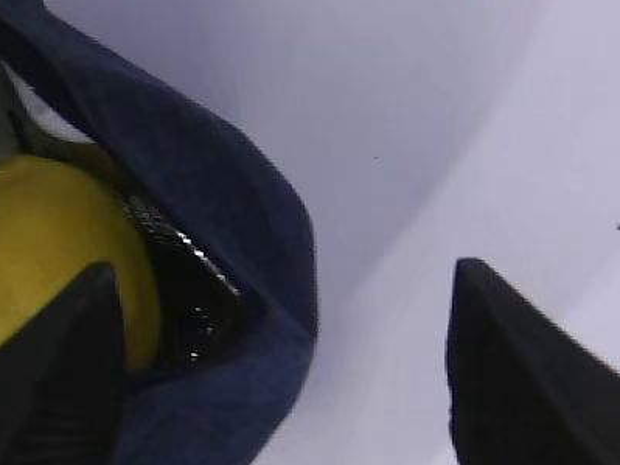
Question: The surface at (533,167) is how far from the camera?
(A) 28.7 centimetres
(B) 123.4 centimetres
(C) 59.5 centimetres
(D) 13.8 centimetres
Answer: (A)

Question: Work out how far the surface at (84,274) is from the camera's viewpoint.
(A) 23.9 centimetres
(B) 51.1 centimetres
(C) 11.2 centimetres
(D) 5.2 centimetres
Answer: (C)

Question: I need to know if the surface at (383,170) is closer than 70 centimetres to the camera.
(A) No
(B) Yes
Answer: (B)

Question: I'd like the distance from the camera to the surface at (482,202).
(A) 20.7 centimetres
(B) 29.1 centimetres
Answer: (B)

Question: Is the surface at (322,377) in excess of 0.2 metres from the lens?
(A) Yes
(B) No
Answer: (A)

